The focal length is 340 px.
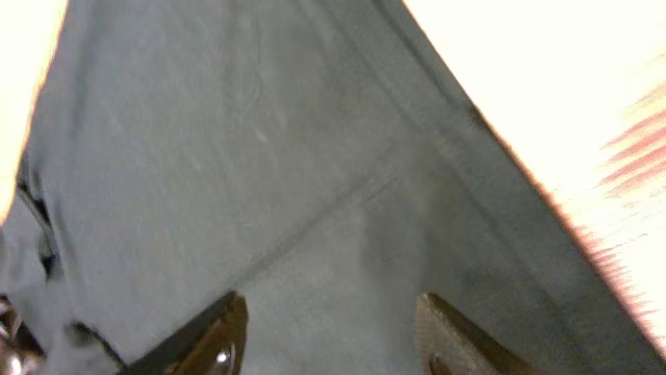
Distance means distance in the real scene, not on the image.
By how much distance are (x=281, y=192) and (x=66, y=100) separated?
23.7 centimetres

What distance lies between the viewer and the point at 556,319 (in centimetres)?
12.0

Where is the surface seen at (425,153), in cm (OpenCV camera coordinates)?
(3.7, -1.3, 13.2)

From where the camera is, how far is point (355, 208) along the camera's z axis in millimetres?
155

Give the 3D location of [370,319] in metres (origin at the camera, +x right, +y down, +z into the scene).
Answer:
(0.020, 0.064, 0.163)

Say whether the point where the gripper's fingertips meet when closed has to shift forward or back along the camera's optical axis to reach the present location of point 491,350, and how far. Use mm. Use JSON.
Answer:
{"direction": "back", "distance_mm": 34}

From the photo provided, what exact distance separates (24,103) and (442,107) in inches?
15.93

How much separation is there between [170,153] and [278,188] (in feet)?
0.302

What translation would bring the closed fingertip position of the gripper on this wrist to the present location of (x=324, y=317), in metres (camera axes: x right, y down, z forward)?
(-0.003, 0.035, 0.084)

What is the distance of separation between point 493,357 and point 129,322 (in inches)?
13.65

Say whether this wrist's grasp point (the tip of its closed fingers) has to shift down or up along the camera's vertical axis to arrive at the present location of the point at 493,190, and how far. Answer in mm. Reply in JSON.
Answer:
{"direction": "up", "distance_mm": 33}

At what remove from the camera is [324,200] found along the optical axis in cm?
16.3

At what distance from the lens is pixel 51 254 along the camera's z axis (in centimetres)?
38.5

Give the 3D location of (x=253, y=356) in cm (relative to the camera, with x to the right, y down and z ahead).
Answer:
(-5.0, 11.2, 22.0)

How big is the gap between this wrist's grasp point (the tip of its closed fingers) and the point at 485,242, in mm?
68

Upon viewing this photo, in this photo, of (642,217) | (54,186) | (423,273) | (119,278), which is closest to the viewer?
(642,217)

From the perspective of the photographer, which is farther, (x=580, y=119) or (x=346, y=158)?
(x=346, y=158)

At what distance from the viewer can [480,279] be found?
13.1 cm

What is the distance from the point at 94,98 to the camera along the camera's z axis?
0.846 feet

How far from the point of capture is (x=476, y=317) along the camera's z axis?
0.444ft

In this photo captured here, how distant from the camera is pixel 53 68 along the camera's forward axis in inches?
11.13

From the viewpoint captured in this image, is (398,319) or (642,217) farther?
(398,319)

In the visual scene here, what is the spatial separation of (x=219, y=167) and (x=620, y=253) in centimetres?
18.5

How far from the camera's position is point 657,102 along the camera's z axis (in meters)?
0.094

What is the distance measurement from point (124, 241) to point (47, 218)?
161mm

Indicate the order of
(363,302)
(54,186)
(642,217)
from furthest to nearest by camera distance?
(54,186), (363,302), (642,217)

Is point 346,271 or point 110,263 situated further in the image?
point 110,263
